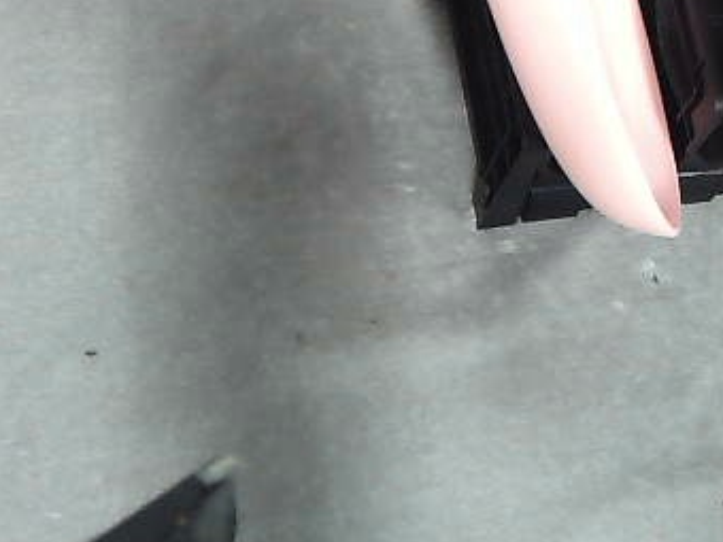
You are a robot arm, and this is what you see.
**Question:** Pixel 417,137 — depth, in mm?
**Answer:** 395 mm.

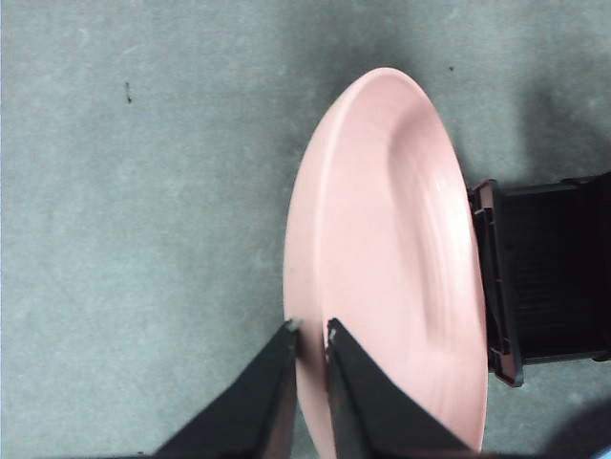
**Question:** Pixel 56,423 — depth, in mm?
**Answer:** 293 mm.

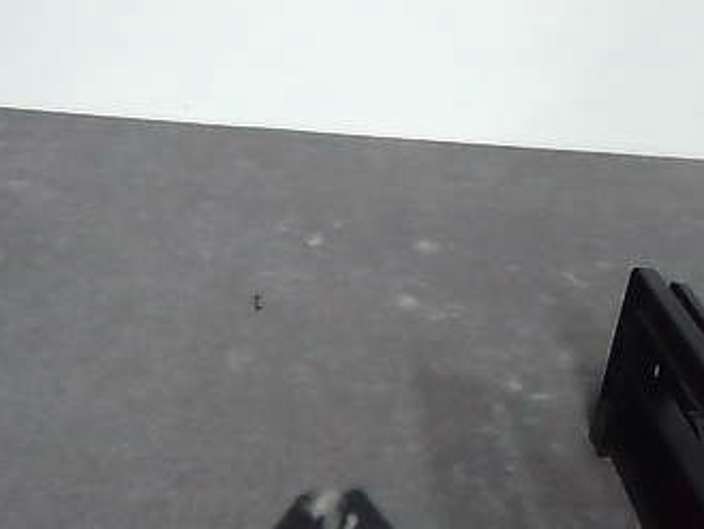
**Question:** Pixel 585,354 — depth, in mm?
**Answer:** 462 mm.

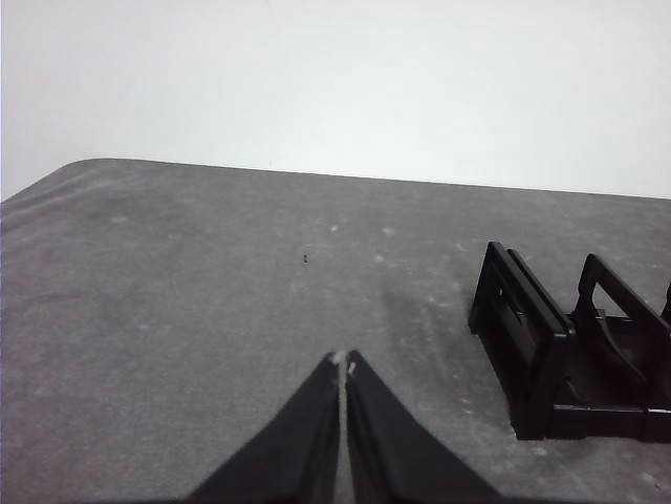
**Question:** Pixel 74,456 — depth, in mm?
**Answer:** 256 mm.

